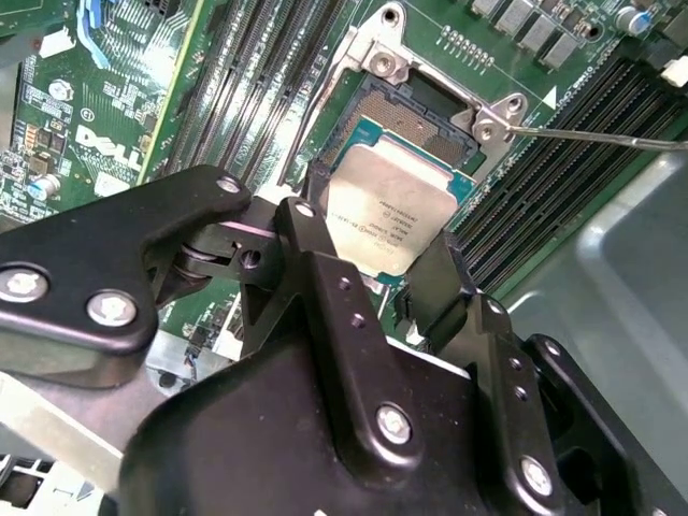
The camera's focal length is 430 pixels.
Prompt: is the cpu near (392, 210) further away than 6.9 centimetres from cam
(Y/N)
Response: Y

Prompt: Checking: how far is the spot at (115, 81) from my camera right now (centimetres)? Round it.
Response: 16 centimetres or so.

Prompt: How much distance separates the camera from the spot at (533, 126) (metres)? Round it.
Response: The camera is 0.16 metres from the spot at (533, 126).

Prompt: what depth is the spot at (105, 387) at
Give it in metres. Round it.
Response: I'd estimate 0.06 metres.

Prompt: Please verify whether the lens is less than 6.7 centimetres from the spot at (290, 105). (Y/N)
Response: N

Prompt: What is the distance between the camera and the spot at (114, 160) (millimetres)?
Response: 175 millimetres from the camera.

